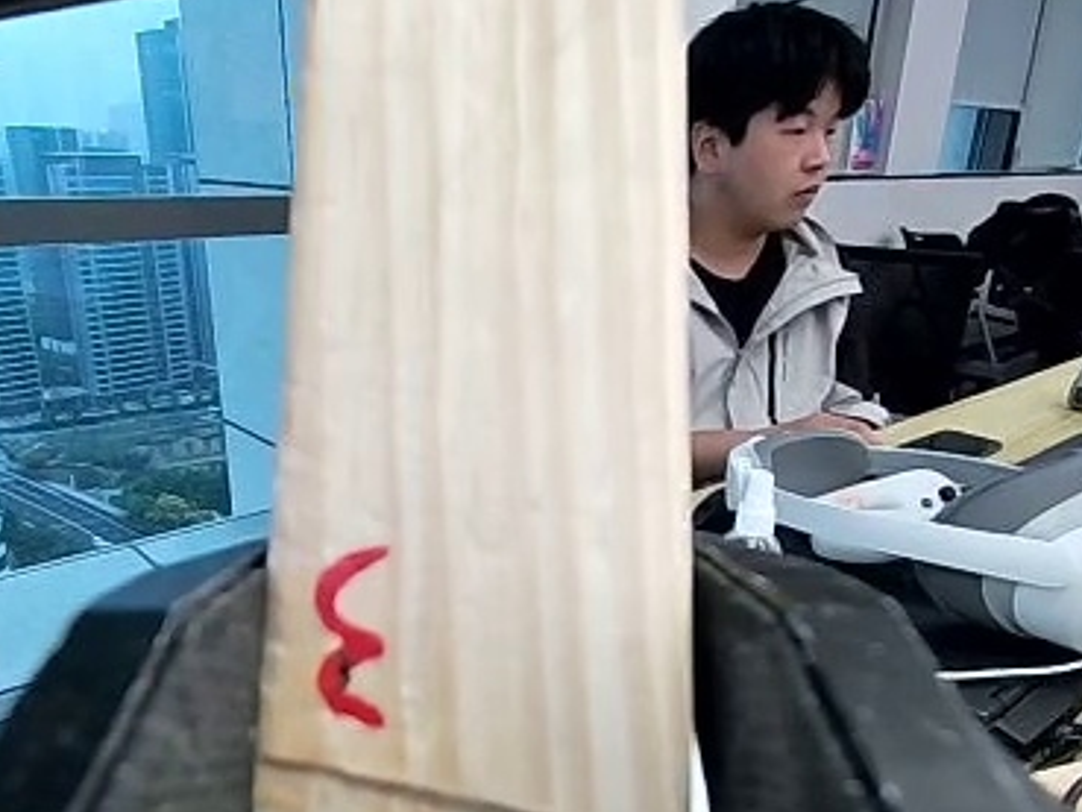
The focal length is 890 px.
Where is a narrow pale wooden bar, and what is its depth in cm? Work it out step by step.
Position in the image: (479, 605)
Edges: (287, 441), (685, 453)
Span in pixels = sqrt((685 - 287)^2 + (453 - 441)^2) = 398 px
Physical span: about 3.9 cm
Distance from the camera = focal length * physical span / span in pixels = 890 * 3.9 / 398 = 8.7 cm
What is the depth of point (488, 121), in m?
0.089
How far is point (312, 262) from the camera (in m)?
0.090
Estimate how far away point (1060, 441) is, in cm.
109.1
